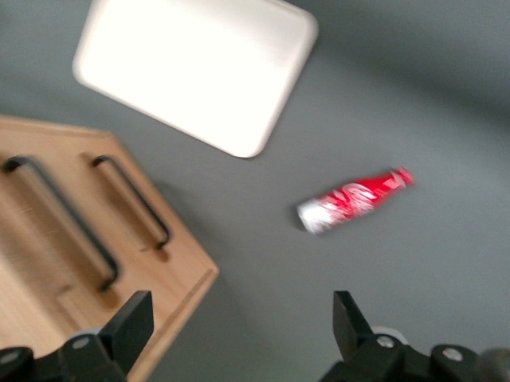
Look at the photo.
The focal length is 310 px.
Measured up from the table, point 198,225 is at 0.0 cm.
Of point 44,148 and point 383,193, point 383,193 is lower.
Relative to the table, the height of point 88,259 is 25.6 cm.
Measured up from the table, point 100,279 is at 25.3 cm.
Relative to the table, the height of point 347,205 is 3.3 cm.
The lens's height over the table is 55.1 cm.
